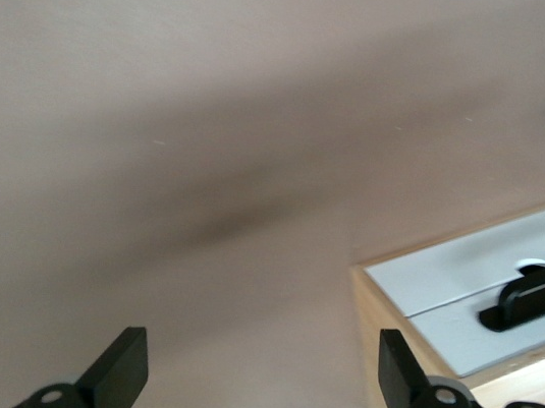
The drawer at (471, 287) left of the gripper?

No.

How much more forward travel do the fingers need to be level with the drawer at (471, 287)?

24.6 cm more.

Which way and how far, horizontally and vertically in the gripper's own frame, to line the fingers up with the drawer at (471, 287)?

Move 20.1 cm to the right and 6.4 cm down.

